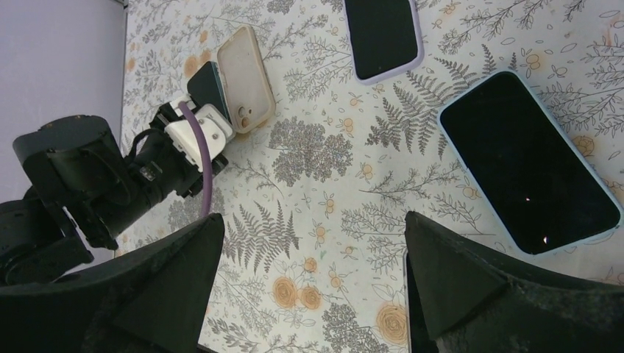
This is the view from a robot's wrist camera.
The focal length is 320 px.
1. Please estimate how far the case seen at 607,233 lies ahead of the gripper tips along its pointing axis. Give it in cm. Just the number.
3.7
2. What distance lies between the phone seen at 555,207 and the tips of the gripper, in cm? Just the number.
21.3
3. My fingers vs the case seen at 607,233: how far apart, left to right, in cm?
right 21.5
